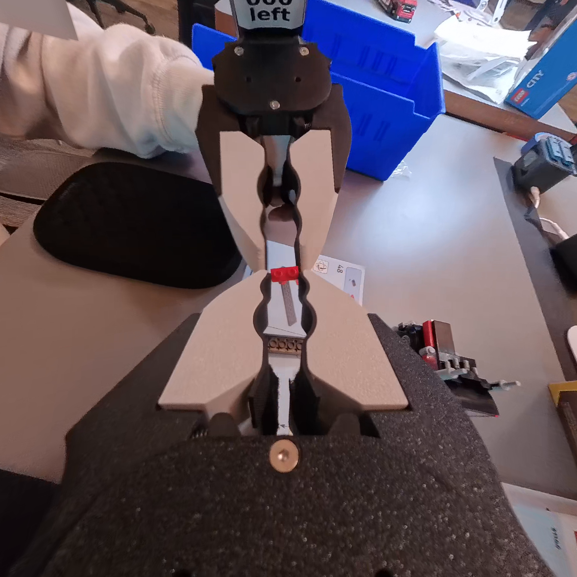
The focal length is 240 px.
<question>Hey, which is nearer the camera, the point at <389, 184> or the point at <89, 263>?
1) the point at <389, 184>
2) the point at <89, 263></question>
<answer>2</answer>
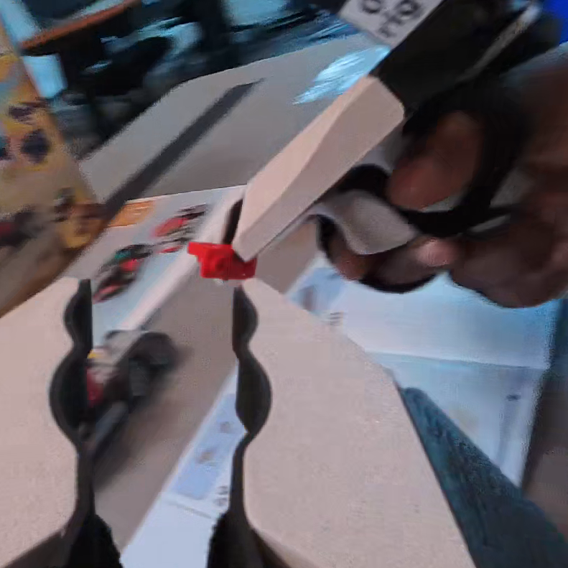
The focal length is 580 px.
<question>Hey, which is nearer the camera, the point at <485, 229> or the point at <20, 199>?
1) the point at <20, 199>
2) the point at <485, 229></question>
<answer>2</answer>
